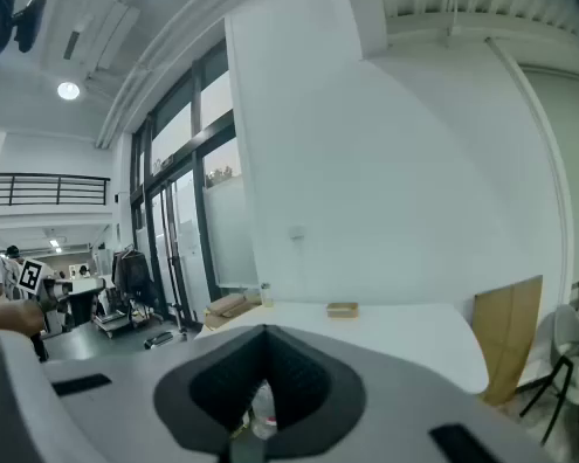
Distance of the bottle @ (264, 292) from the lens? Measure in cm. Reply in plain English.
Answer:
Looking through the camera, the bottle @ (264, 292) is about 122.5 cm away.
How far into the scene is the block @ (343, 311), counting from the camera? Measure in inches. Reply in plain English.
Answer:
The camera is separated from the block @ (343, 311) by 35.0 in.
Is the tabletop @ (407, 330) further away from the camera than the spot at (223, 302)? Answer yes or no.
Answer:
No
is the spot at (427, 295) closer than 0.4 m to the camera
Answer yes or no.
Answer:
No
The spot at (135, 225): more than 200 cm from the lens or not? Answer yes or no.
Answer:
Yes
